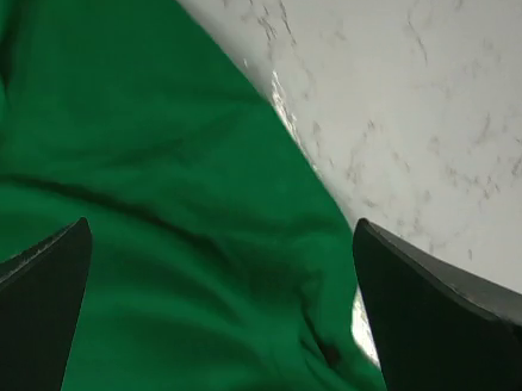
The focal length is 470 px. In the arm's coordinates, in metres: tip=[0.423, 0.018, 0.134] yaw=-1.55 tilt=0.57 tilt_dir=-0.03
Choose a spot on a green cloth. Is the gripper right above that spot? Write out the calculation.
Green cloth: at (70, 97)
Spot straight below the gripper: (215, 145)
Gap right in the image ≈ -0.075 m
Gap up in the image ≈ 0.029 m
Image right, in the arm's axes = (cos(yaw), sin(yaw)) = (cos(-1.55), sin(-1.55)) = (0.021, -1.000)
Image up, in the arm's axes = (-sin(yaw), cos(yaw)) = (1.000, 0.021)
Move = gap right * image right + gap up * image up = -0.075 * (0.021, -1.000) + 0.029 * (1.000, 0.021) = (0.027, 0.076) m
New position = tip + move = (0.423, 0.018) + (0.027, 0.076) = (0.450, 0.094) m
Length of the move = sqrt(0.027^2 + 0.076^2) = 0.081 m
Lined up (within 0.02 m)? 0.081 >= 0.02, so no
